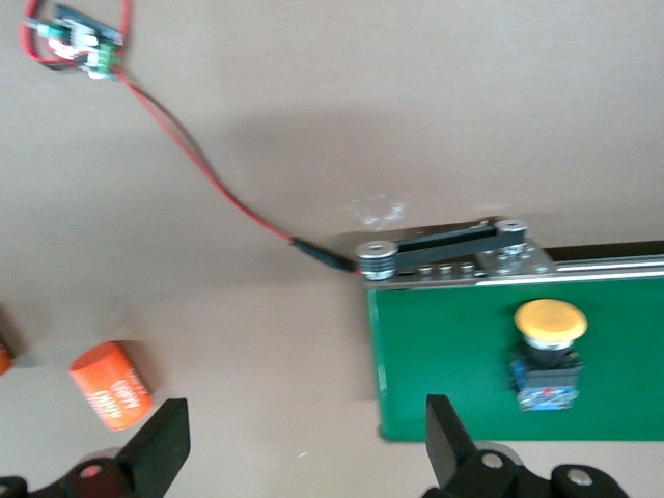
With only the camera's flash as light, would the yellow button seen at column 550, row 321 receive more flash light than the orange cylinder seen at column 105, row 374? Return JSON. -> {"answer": "yes"}
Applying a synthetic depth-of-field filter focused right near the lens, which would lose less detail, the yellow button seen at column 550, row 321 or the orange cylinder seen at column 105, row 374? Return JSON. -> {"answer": "the yellow button"}
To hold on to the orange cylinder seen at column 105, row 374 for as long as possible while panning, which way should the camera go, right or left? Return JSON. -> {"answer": "left"}
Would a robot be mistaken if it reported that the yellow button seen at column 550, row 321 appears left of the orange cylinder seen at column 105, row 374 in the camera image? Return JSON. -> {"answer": "yes"}
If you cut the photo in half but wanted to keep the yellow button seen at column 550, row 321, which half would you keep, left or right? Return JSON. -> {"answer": "right"}
